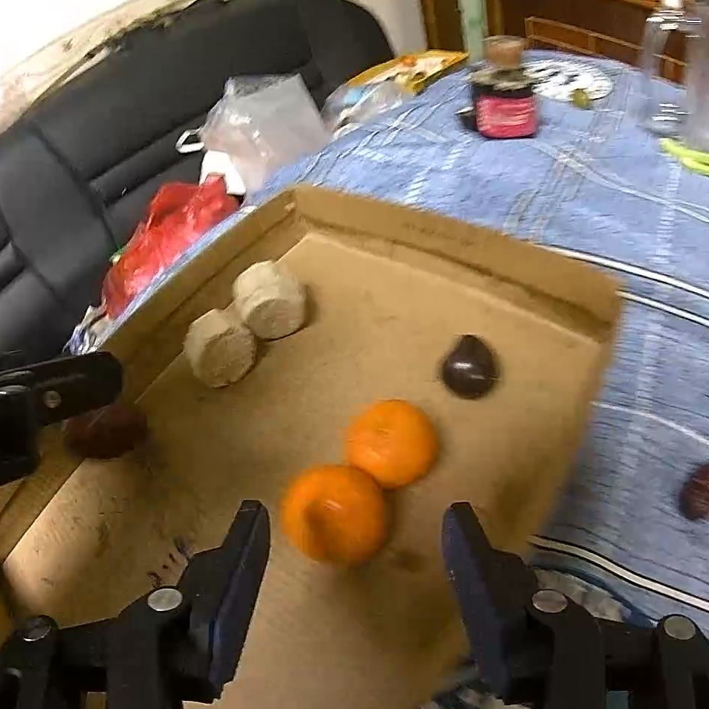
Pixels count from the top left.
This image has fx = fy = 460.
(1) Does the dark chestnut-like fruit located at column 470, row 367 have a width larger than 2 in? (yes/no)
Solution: No.
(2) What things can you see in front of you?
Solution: I can see a cardboard box holding two orange fruits, two pale chunky pieces, a dark shiny round item and a reddish-brown item, with a blue cloth, plastic bags, a small jar and a black seat around it.
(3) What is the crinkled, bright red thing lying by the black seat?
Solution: A red plastic bag
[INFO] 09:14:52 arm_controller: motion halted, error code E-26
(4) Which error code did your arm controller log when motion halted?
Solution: My arm controller logged error code E-26.
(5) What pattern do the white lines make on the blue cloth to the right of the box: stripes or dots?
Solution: Stripes
